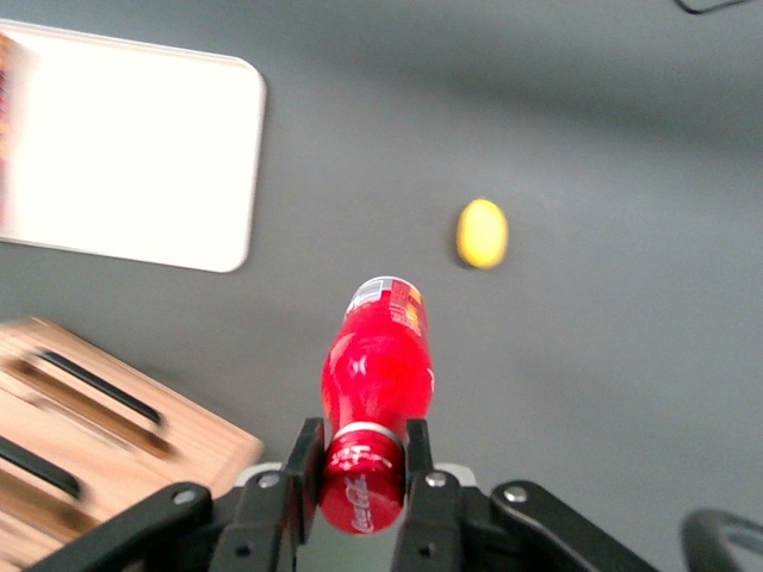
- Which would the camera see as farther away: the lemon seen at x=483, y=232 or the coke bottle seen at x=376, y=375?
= lemon
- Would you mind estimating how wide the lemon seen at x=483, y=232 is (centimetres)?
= 6.5
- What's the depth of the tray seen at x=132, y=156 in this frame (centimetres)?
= 58.4
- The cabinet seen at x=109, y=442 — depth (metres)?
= 0.456
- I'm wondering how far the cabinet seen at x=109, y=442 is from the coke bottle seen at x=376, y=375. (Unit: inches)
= 16.3
